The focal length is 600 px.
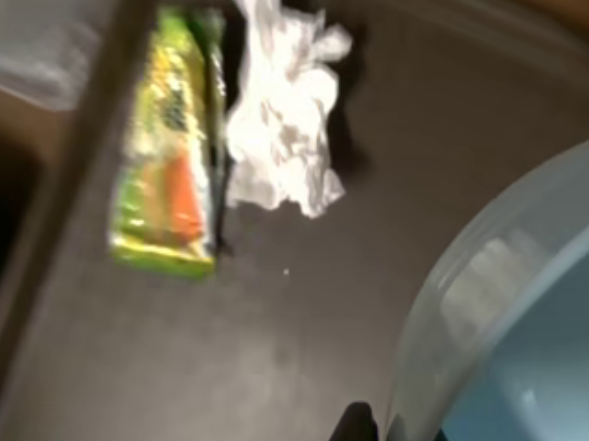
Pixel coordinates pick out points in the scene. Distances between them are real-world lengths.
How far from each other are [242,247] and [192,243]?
0.03 metres

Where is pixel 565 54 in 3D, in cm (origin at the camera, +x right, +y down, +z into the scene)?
(13.2, -8.2, 27.8)

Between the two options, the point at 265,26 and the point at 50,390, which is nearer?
the point at 265,26

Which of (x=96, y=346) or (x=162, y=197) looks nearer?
(x=162, y=197)

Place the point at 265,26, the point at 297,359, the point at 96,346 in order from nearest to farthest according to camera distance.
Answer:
the point at 265,26
the point at 297,359
the point at 96,346

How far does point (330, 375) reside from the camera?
1.028ft

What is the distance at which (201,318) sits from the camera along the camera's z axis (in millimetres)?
329

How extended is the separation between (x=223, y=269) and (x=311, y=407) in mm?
87

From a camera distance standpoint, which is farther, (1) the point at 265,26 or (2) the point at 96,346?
(2) the point at 96,346

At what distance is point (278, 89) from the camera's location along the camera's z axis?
0.944 feet

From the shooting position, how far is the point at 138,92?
0.33 metres

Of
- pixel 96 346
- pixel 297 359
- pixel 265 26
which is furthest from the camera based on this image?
pixel 96 346

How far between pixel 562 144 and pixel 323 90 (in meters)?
0.12

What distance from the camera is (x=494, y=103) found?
28.7cm

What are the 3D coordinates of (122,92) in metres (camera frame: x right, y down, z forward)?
(-0.090, -0.068, 0.334)

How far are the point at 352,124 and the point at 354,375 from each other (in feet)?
0.43

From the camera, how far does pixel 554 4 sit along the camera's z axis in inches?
11.09

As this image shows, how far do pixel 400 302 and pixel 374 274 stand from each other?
19 mm

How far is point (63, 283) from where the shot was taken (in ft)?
1.14

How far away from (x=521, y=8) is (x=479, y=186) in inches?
3.55

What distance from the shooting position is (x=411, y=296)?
0.30 metres

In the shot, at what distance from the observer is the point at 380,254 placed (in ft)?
1.00

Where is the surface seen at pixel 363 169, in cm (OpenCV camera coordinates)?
(3.6, -2.6, 30.5)
